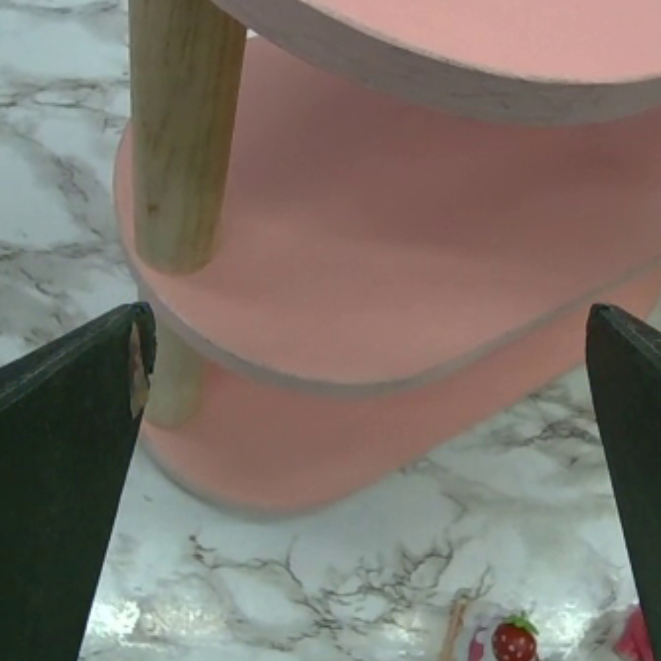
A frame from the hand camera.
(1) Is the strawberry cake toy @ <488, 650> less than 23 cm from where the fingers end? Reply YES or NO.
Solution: NO
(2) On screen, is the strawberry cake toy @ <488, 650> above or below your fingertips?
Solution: below
